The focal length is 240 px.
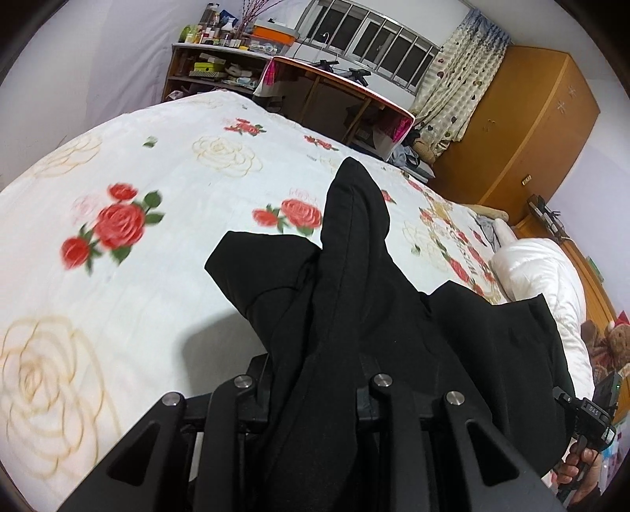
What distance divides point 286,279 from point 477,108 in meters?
2.150

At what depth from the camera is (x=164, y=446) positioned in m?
0.041

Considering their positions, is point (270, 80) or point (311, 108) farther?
point (311, 108)

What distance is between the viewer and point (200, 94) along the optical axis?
665 millimetres

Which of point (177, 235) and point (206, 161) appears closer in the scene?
point (177, 235)

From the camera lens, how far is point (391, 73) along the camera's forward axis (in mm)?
1350

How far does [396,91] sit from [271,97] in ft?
3.132

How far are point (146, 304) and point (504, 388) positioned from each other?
14.00 inches

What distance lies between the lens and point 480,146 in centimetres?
121.8

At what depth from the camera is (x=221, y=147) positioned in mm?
521

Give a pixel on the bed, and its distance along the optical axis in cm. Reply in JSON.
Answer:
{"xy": [119, 276], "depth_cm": 22.1}

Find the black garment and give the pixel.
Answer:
[355,299]

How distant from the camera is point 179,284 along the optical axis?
10.28 inches

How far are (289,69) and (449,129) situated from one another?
1264 millimetres

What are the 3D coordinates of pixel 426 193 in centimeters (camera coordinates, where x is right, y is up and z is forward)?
(57.9, 38.8, 107.7)

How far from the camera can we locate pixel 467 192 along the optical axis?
1.296m

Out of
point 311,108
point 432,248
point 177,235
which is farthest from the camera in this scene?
point 311,108

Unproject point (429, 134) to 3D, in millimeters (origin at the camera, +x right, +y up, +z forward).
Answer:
(930, 1075, 1526)

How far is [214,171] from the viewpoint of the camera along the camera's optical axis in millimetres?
441
